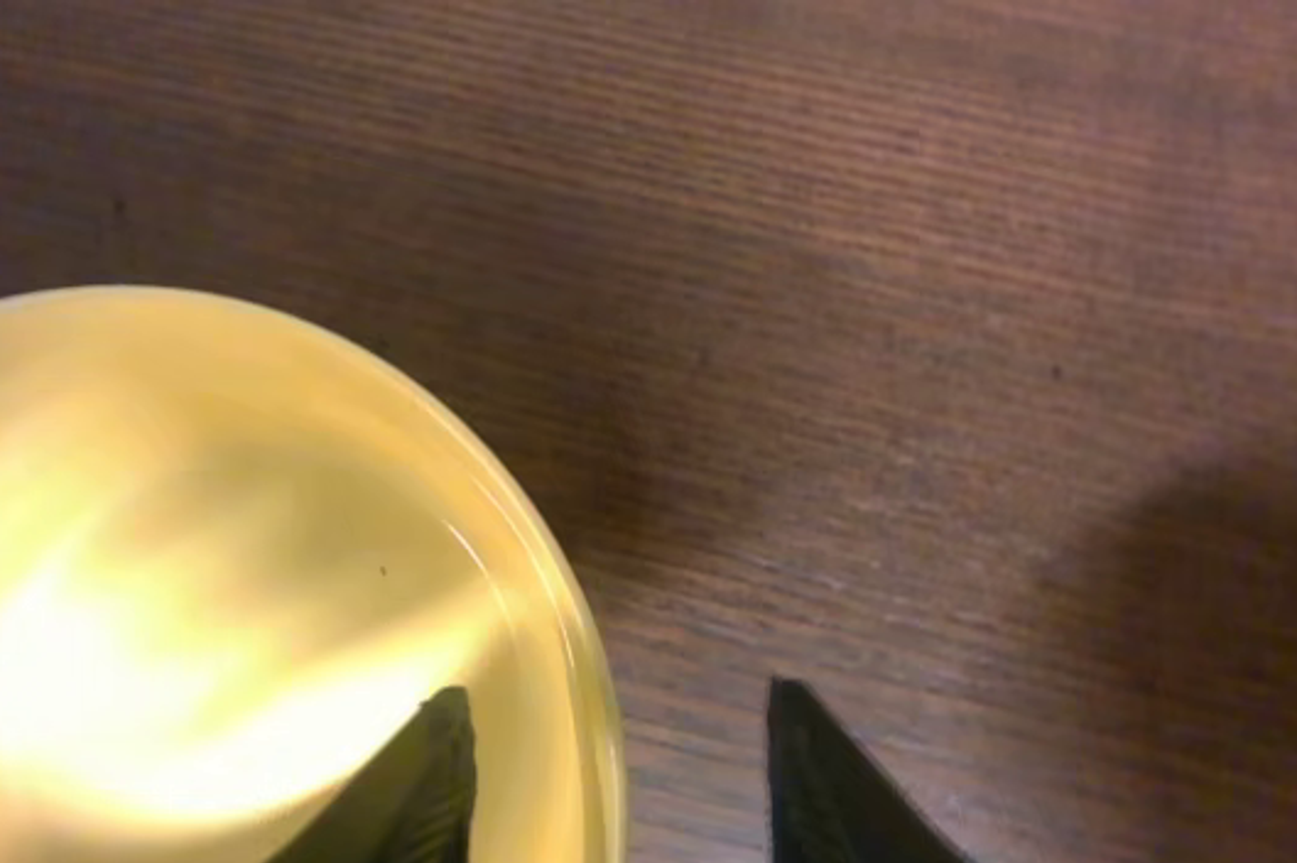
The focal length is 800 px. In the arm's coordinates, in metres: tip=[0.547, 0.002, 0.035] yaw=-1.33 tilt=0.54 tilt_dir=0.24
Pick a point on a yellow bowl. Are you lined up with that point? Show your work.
Yellow bowl: pixel (182, 543)
Spot straight below the gripper: (599, 674)
Offset right in the image ≈ -0.068 m
Offset up in the image ≈ 0.021 m
Image right, in the arm's axes = (cos(yaw), sin(yaw)) = (cos(-1.33), sin(-1.33)) = (0.238, -0.971)
Image up, in the arm's axes = (-sin(yaw), cos(yaw)) = (0.971, 0.238)
Move = offset right · image right + offset up · image up = -0.068 · (0.238, -0.971) + 0.021 · (0.971, 0.238) = (0.004, 0.071) m
Goal = tip + move = (0.547, 0.002) + (0.004, 0.071) = (0.551, 0.073) m
Length of the move = √(0.004² + 0.071²) = 0.071 m
Lined up (within 0.02 m)? 0.071 ≥ 0.02, so no
